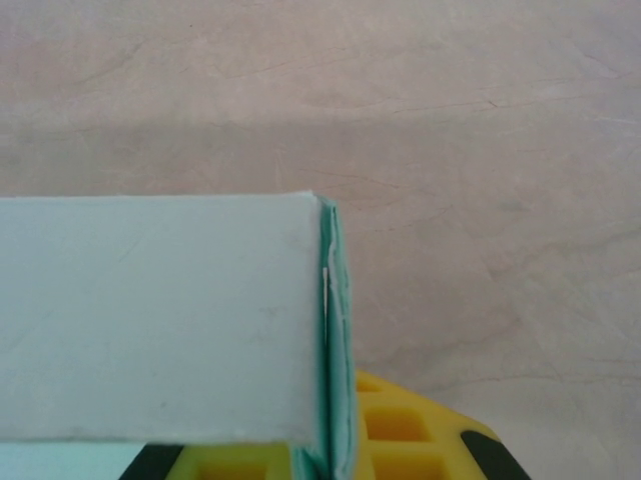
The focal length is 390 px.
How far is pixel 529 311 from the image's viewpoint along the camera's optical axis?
163 mm

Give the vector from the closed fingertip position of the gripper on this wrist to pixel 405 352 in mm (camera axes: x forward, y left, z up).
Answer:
(76, -37, -13)

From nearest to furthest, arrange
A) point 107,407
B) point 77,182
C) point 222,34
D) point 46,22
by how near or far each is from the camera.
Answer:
point 107,407
point 77,182
point 222,34
point 46,22

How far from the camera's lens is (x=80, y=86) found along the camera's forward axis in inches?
11.70

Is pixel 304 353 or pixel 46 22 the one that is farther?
pixel 46 22

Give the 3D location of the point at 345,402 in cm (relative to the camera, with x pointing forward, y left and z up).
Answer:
(7.1, -0.5, -2.9)

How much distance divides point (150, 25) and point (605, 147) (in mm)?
319

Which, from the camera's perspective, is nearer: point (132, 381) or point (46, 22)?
point (132, 381)

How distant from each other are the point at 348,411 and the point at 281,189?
6.31 inches

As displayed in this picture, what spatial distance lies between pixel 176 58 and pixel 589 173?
26.9 cm

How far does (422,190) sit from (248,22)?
0.185 m

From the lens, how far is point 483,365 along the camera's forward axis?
15.9 centimetres

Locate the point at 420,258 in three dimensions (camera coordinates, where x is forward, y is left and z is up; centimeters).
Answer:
(18.3, -4.8, -0.8)

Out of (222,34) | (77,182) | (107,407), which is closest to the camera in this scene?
(107,407)

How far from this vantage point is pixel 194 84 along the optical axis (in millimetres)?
267

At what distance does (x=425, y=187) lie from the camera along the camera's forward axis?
7.73 inches

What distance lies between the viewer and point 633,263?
160 mm

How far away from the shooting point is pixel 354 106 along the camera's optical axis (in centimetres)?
22.7

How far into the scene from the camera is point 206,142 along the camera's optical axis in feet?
0.798

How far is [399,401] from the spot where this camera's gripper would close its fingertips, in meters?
0.025

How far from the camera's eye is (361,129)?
8.63 inches

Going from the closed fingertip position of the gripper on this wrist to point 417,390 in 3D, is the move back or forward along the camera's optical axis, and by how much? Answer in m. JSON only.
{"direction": "forward", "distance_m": 0.069}

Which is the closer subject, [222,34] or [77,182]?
[77,182]

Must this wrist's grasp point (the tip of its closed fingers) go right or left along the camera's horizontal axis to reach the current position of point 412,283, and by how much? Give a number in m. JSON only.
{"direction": "right", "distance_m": 0.042}

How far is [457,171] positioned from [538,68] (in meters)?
0.076

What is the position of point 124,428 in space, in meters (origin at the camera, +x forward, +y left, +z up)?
(0.059, 0.029, -0.028)

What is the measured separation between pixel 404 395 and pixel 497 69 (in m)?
0.203
